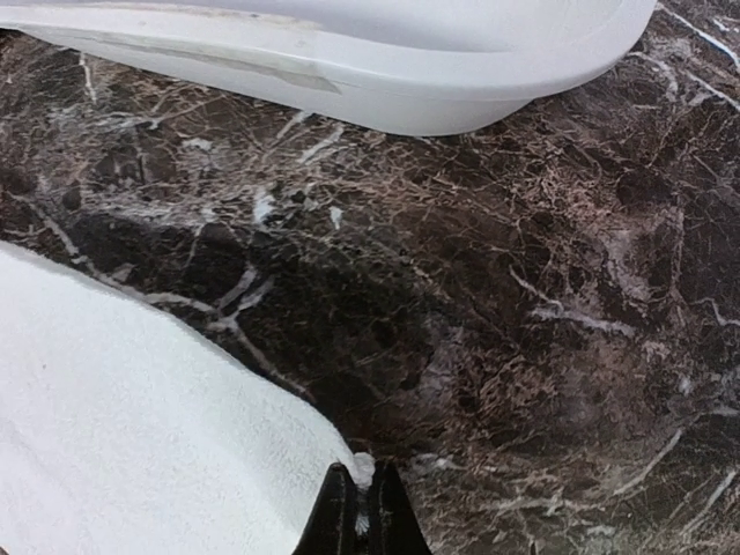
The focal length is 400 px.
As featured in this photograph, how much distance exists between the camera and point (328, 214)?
0.15 metres

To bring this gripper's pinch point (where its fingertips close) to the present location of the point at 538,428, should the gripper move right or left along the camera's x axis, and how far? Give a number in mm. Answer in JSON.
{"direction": "right", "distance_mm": 69}

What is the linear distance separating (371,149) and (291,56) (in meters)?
0.08

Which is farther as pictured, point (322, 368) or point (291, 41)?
point (322, 368)

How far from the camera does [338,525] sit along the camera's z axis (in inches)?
2.59

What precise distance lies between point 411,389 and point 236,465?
2.93 inches

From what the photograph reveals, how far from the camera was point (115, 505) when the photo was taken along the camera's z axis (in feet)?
0.48

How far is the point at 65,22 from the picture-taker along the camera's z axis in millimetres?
85

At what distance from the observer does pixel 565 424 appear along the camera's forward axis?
134 millimetres

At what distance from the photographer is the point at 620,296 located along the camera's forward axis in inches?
5.34

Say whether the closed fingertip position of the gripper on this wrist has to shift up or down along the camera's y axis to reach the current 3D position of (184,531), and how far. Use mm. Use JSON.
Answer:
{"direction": "down", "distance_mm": 62}

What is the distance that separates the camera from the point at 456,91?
0.07 metres

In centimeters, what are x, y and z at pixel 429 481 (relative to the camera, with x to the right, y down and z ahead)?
(2.7, 7.8, 13.8)

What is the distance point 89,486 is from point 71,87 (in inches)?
9.00

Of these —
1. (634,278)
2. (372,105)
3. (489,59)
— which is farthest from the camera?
(634,278)

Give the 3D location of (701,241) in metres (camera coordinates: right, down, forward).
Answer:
(0.154, -0.017, 0.132)

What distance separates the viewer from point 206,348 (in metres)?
0.14

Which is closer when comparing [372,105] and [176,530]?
[372,105]

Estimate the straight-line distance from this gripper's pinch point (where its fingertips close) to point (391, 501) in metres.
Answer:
0.02

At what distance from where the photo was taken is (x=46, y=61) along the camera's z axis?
18.7 centimetres

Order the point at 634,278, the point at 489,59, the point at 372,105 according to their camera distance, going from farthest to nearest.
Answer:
the point at 634,278 > the point at 372,105 > the point at 489,59

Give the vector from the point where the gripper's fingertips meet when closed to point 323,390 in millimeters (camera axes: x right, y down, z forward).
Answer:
(-14, -10, 52)

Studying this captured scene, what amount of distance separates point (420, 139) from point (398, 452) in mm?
122

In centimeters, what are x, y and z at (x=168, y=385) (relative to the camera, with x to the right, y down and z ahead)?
(-7.8, 4.4, 14.5)

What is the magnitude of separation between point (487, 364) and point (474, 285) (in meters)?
0.03

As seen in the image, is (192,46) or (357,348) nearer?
(192,46)
